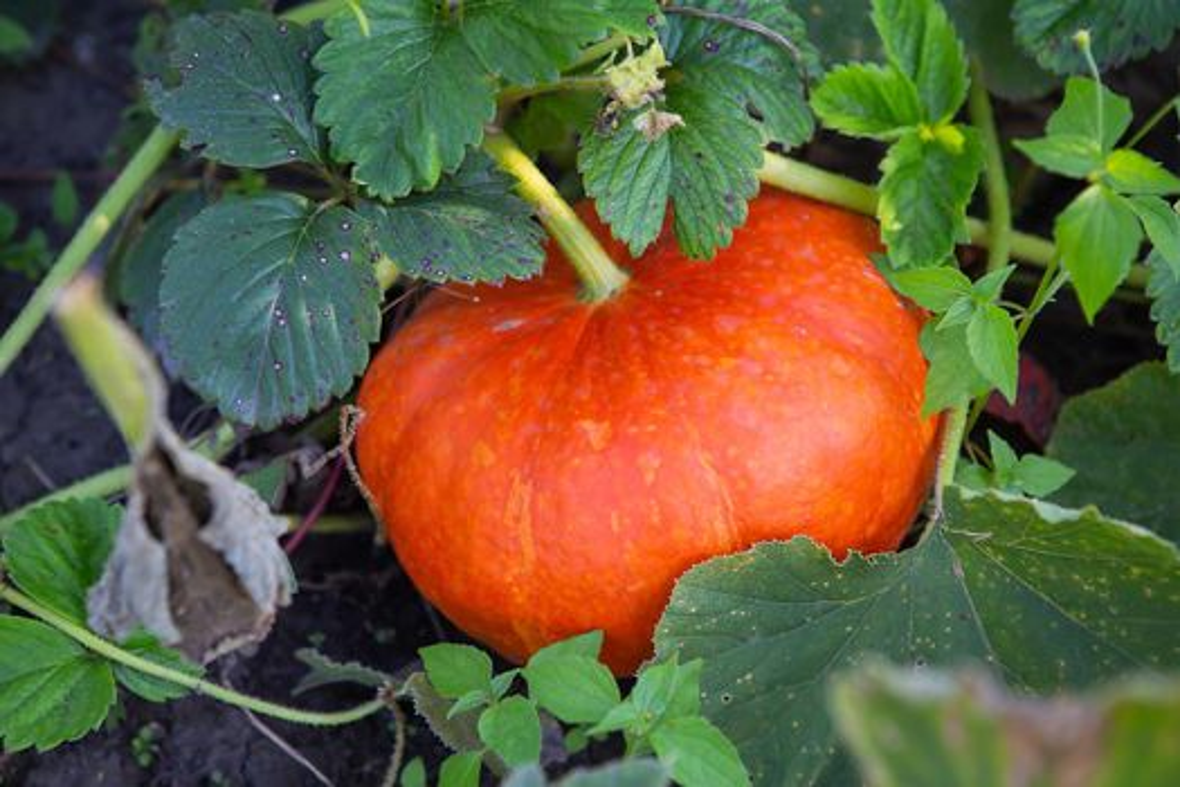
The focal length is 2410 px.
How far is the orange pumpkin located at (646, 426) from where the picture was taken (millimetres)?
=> about 835 millimetres
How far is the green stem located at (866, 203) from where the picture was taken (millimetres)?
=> about 911 millimetres
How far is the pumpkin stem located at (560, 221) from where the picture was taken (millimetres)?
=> about 875 millimetres
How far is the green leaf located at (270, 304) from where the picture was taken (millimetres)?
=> about 836 millimetres
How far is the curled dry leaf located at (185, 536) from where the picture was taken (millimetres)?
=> about 686 millimetres
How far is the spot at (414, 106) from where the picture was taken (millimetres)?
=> about 822 millimetres
